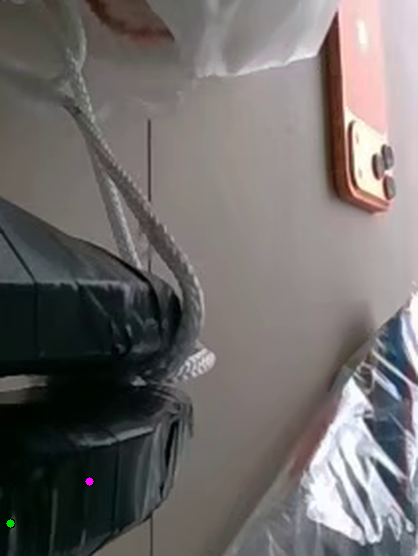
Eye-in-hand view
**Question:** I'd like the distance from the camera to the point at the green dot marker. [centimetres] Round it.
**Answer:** 6

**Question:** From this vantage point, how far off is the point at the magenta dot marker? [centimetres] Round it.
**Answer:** 7

